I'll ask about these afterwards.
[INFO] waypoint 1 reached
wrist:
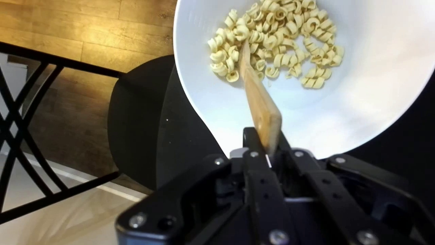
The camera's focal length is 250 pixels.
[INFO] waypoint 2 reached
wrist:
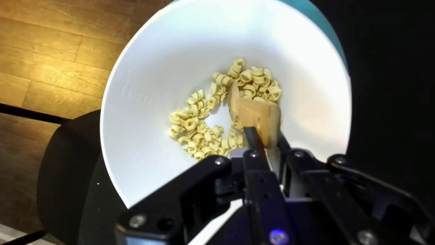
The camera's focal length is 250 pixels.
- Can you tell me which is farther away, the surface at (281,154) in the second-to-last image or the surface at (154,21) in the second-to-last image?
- The surface at (154,21) in the second-to-last image.
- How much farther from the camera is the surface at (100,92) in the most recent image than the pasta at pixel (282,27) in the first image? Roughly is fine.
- 92 cm.
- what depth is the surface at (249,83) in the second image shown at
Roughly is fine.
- 37 cm.
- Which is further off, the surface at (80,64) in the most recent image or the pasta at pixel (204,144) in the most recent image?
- The surface at (80,64) in the most recent image.
